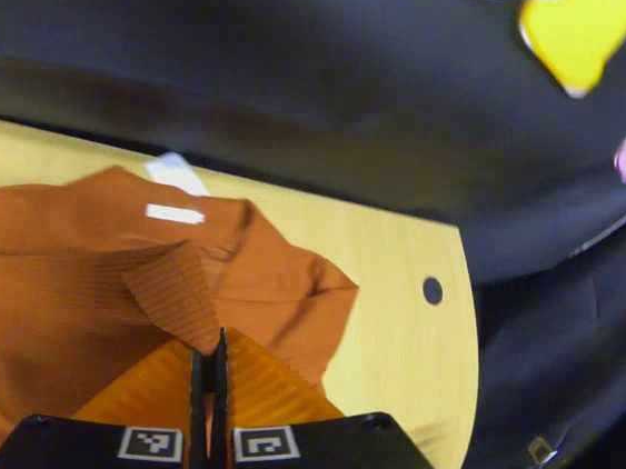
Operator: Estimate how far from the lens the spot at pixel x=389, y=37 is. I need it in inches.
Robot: 7.8 in
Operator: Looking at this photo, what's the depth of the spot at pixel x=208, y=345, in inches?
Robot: 4.9 in
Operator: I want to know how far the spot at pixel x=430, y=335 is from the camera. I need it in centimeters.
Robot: 54.2 cm
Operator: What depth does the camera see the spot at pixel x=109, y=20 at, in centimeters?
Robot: 14.7 cm
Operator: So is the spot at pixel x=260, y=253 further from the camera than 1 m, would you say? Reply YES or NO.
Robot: NO
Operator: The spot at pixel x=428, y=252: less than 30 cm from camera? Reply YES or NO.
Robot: NO
